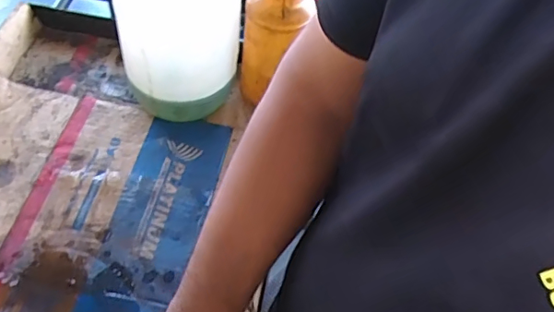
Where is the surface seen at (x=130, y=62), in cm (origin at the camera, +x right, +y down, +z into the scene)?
(-18.4, -11.7, 62.6)

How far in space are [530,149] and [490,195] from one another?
0.090 feet

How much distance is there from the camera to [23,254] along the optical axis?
0.58 metres

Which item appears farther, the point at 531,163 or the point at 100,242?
the point at 100,242

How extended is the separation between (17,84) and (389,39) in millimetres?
626

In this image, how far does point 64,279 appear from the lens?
569 mm

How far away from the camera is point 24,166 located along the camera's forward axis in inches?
25.52

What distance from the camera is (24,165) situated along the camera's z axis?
0.65 metres

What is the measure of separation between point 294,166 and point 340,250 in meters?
0.09

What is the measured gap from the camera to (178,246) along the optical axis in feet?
1.99

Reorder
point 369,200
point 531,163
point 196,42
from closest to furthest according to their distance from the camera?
point 531,163 → point 369,200 → point 196,42

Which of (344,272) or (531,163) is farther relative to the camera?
(344,272)

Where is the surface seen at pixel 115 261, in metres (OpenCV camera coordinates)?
(-0.187, 0.121, 0.588)

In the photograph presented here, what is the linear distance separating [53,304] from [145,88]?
10.99 inches

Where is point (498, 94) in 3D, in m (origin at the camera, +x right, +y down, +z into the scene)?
(0.088, -0.025, 0.219)

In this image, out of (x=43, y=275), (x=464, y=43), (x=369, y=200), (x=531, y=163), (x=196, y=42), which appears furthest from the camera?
(x=196, y=42)

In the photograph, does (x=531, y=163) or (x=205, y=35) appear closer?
(x=531, y=163)

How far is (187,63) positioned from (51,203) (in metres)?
0.24

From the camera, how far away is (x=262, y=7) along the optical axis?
0.63 m

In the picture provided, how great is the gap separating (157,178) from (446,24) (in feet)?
1.58

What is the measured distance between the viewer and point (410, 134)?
268mm

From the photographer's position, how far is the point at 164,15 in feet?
2.00

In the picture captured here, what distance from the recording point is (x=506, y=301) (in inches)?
8.61
